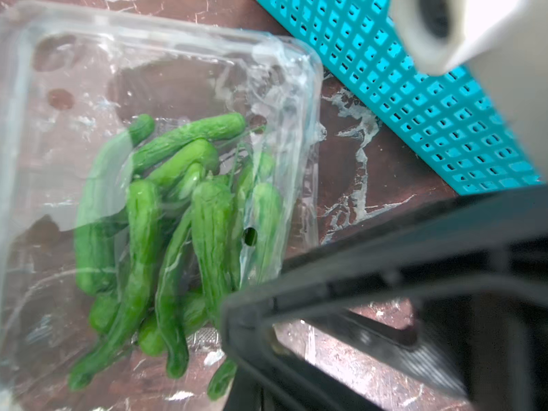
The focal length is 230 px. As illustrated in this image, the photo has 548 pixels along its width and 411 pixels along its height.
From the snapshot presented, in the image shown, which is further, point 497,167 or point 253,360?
point 497,167

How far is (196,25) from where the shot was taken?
18.6 centimetres

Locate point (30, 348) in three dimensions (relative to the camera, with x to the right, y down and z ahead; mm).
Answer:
(-146, 80, 129)

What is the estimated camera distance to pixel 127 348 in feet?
0.453

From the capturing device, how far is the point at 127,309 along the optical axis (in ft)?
0.378

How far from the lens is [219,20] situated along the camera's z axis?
19.1 centimetres

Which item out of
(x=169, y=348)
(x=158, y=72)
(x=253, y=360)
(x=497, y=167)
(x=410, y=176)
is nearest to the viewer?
(x=253, y=360)

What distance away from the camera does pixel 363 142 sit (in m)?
0.196

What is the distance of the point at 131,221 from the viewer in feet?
0.381

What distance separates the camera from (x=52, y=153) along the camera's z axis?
5.86 inches

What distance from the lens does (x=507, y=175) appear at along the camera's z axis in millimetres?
149

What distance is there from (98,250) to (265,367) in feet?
0.373

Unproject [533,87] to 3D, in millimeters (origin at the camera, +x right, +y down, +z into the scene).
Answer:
(68, -29, 65)

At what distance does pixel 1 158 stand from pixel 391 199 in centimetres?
28.2

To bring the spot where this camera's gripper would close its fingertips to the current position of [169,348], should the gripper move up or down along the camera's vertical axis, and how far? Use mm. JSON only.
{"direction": "down", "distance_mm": 21}

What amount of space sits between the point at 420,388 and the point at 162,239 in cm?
19.7

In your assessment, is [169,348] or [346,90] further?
[346,90]

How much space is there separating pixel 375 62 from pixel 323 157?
6.7cm

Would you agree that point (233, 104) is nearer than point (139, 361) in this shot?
No

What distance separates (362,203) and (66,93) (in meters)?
0.234

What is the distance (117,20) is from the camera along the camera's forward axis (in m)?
0.174

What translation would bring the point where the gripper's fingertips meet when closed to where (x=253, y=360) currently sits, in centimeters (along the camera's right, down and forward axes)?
(0.0, -1.1, -3.4)

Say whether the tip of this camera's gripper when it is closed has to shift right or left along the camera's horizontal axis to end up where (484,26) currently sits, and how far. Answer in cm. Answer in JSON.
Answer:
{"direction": "right", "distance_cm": 5.7}

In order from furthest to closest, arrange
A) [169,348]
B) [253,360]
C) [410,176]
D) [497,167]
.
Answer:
[410,176]
[497,167]
[169,348]
[253,360]

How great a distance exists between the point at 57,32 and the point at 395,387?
1.133 ft

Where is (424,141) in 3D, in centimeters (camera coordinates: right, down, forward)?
(11.1, -4.4, 17.8)

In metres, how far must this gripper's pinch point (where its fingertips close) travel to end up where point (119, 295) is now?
0.082
